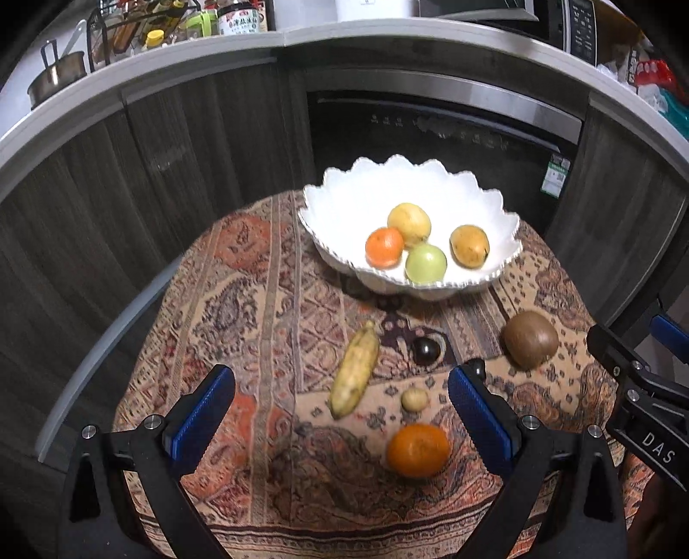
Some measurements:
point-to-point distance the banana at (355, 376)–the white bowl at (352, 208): 25.6 cm
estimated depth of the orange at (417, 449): 15.9 cm
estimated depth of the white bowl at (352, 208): 38.0 cm
